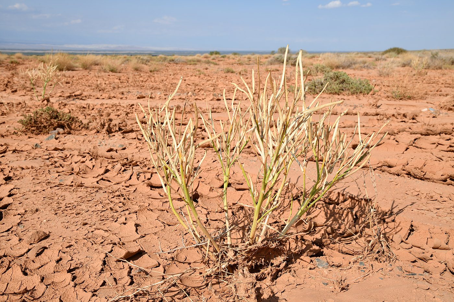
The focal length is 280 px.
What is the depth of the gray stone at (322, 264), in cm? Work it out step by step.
Opposite edges: (314, 261), (328, 266)
Actual size ≈ 11.0 cm
Size in the image = sqrt((328 - 314)^2 + (266 - 261)^2) = 15 px
Depth = focal length * actual size / size in the image = 280 * 11.0 / 15 = 205.3 cm
